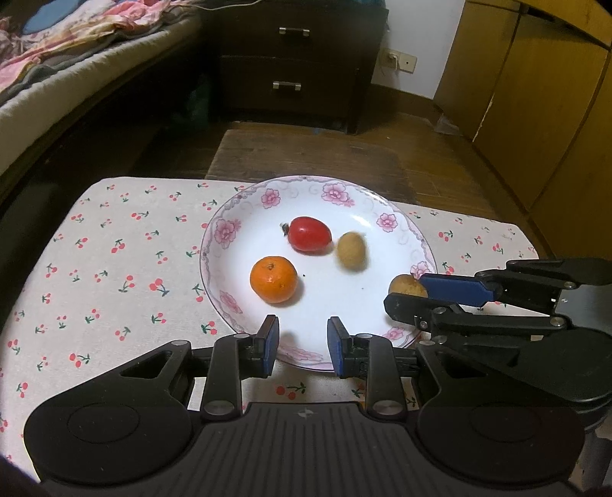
distance from camera to the brownish fruit at pixel (351, 249)?
Answer:
223 millimetres
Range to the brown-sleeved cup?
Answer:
I can't spot any brown-sleeved cup.
Which one is deeper in the image, the surface at (443, 259) or the orange tangerine?
Answer:
the surface at (443, 259)
what is distance of the cherry-print cloth at pixel (115, 268) to the camera
Answer:
211 millimetres
Range to the surface at (231, 77)?
Answer:
791 millimetres
Locate the red tomato and estimate the distance from the camera (mm).
Answer:
(309, 234), 231 millimetres
